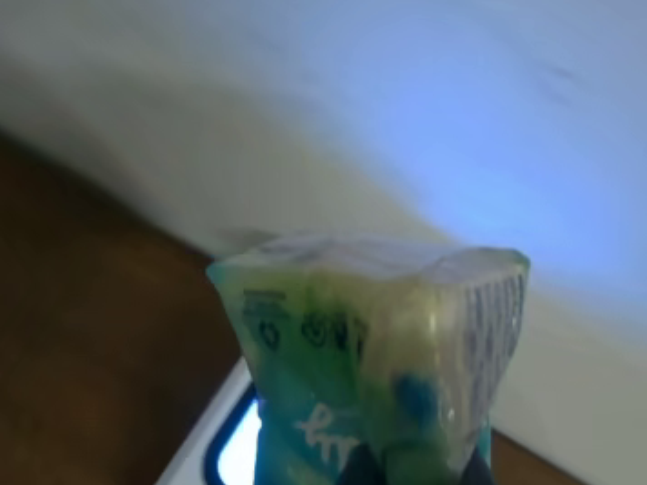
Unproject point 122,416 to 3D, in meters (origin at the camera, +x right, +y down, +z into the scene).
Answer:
(-0.090, 0.079, 0.281)

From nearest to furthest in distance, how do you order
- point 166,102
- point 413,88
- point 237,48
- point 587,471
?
point 413,88 < point 237,48 < point 166,102 < point 587,471

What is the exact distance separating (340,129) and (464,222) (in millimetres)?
62

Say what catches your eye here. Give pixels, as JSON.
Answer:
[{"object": "teal-green packet", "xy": [373, 387]}]

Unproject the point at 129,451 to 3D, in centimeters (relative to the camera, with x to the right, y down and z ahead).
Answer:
(-8.5, 9.3, 27.5)

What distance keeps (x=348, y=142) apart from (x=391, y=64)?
1.67 inches

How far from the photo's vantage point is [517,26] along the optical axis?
17.2 centimetres

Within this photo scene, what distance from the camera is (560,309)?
0.248 meters

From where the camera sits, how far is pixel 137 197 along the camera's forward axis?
1.094 ft

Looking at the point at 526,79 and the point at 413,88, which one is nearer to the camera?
the point at 526,79

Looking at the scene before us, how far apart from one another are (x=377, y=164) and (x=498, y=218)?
0.175 ft

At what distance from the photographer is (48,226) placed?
1.055ft

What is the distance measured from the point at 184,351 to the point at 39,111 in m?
0.139

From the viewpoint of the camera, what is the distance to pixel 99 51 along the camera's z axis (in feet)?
0.870

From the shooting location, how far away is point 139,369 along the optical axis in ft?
0.967

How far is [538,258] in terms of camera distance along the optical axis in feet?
0.764

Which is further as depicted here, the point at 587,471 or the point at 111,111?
the point at 587,471

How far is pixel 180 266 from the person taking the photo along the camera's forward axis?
33.0 cm
